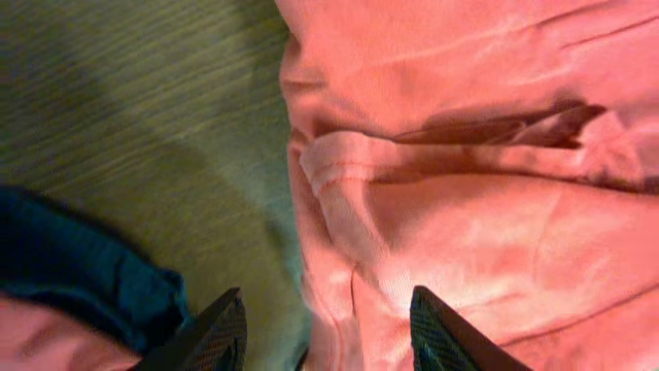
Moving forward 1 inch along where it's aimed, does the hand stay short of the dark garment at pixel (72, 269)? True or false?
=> True
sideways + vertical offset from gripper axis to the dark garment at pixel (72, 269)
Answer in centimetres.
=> Left by 12.6 centimetres; down by 3.6 centimetres
